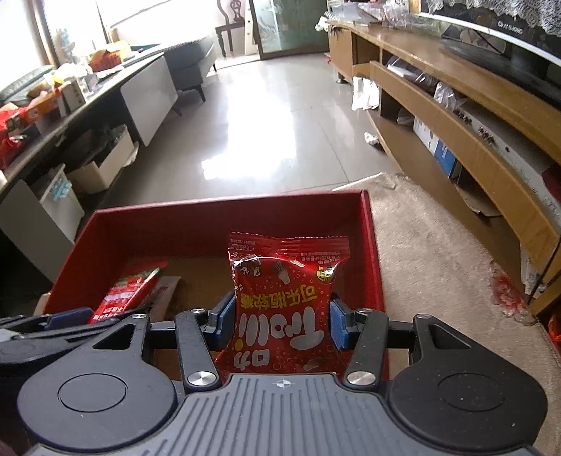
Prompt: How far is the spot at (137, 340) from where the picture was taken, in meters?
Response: From where the picture was taken, the spot at (137, 340) is about 0.069 meters away.

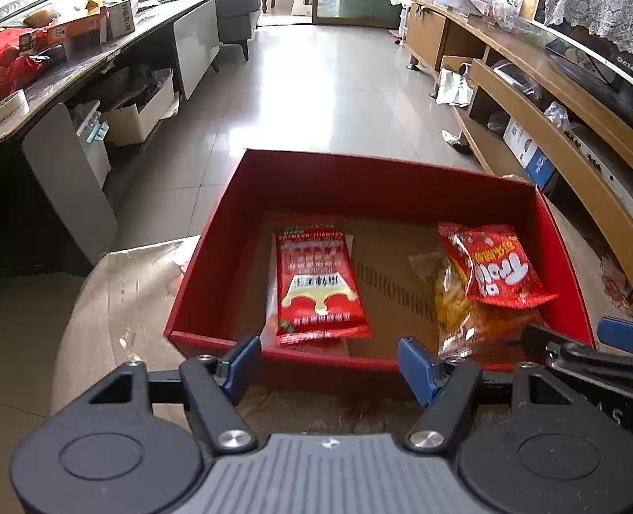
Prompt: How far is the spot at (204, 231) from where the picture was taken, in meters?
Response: From where the picture was taken, the spot at (204, 231) is about 0.199 meters away.

